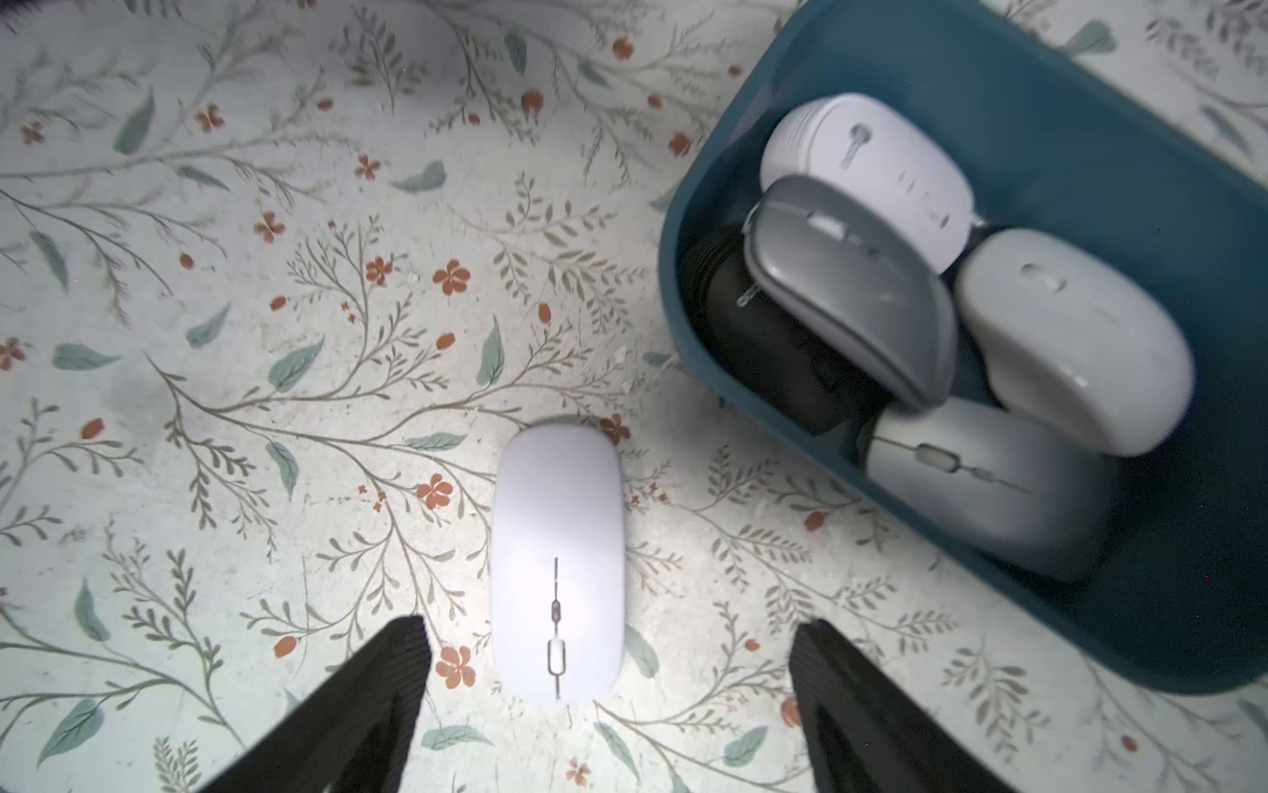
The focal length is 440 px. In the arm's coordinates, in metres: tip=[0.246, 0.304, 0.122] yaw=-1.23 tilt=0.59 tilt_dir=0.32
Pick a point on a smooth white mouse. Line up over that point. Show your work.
Smooth white mouse: pixel (557, 560)
Where the gripper would land: (614, 548)
Error right in the picture ≈ -0.024 m
Error up in the picture ≈ -0.004 m
Picture right, in the arm's axes = (cos(yaw), sin(yaw)) = (cos(-1.23), sin(-1.23)) = (0.334, -0.942)
Picture up, in the arm's axes = (-sin(yaw), cos(yaw)) = (0.942, 0.334)
Move = error right × picture right + error up × picture up = -0.024 × (0.334, -0.942) + (-0.004) × (0.942, 0.334) = (-0.012, 0.021) m
Goal = tip + move = (0.246, 0.304) + (-0.012, 0.021) = (0.234, 0.325) m
Length of the move = √((-0.012)² + 0.021²) = 0.024 m
Lined up to begin with (within 0.02 m)? 0.024 ≥ 0.02, so no
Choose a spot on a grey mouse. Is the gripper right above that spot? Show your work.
Grey mouse: pixel (1006, 486)
Where the gripper would land: (614, 548)
Error right in the picture ≈ 0.162 m
Error up in the picture ≈ 0.025 m
Picture right, in the arm's axes = (cos(yaw), sin(yaw)) = (cos(-1.23), sin(-1.23)) = (0.334, -0.942)
Picture up, in the arm's axes = (-sin(yaw), cos(yaw)) = (0.942, 0.334)
Move = error right × picture right + error up × picture up = 0.162 × (0.334, -0.942) + 0.025 × (0.942, 0.334) = (0.078, -0.144) m
Goal = tip + move = (0.246, 0.304) + (0.078, -0.144) = (0.324, 0.160) m
Length of the move = √(0.078² + (-0.144)²) = 0.164 m
Lined up (within 0.02 m)? 0.164 ≥ 0.02, so no
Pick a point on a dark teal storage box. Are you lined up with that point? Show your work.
Dark teal storage box: pixel (1076, 169)
Where the gripper would land: (614, 548)
Error right in the picture ≈ 0.188 m
Error up in the picture ≈ 0.145 m
Picture right, in the arm's axes = (cos(yaw), sin(yaw)) = (cos(-1.23), sin(-1.23)) = (0.334, -0.942)
Picture up, in the arm's axes = (-sin(yaw), cos(yaw)) = (0.942, 0.334)
Move = error right × picture right + error up × picture up = 0.188 × (0.334, -0.942) + 0.145 × (0.942, 0.334) = (0.199, -0.129) m
Goal = tip + move = (0.246, 0.304) + (0.199, -0.129) = (0.445, 0.175) m
Length of the move = √(0.199² + (-0.129)²) = 0.237 m
Lined up (within 0.02 m)? 0.237 ≥ 0.02, so no
